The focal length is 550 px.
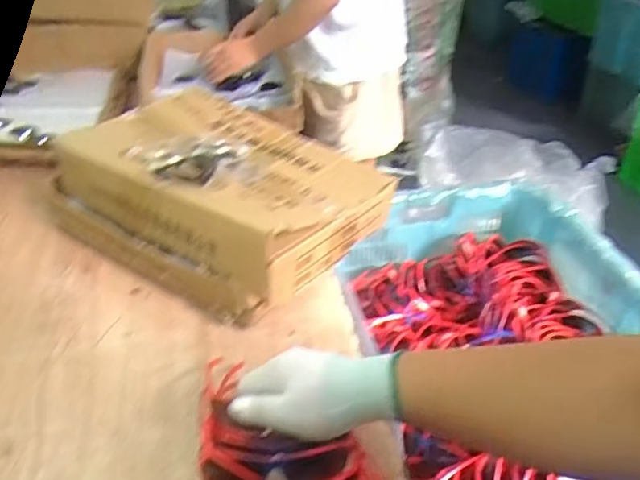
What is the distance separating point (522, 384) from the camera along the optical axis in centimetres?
39.6

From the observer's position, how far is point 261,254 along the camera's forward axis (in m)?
0.600

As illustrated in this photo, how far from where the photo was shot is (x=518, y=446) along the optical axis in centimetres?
39.8

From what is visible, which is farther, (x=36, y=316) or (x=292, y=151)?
(x=292, y=151)

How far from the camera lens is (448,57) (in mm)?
2012

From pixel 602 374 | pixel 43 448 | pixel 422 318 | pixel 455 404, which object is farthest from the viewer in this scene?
pixel 422 318

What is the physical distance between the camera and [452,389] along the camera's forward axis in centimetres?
41.4

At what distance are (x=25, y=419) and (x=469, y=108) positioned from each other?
2.468 m

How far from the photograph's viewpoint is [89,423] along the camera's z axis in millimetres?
573

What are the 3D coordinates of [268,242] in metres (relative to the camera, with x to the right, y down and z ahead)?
(-0.056, 0.002, 0.597)

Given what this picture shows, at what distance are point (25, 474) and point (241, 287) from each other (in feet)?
0.907

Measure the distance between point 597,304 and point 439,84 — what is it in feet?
4.878

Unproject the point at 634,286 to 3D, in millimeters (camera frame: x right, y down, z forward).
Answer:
(473, 70, 821)

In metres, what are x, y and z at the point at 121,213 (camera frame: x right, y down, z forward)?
(-0.263, -0.036, 0.724)

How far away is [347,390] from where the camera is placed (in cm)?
44.8

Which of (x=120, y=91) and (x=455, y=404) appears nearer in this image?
(x=455, y=404)

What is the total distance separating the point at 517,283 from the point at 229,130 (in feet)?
1.784

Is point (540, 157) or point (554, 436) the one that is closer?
point (554, 436)

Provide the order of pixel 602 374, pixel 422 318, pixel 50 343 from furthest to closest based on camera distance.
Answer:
pixel 422 318
pixel 50 343
pixel 602 374

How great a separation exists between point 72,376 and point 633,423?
0.556 meters

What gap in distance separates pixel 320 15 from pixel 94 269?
2.228 feet

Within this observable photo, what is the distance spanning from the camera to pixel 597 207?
1634 millimetres

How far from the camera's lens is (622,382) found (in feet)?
1.154
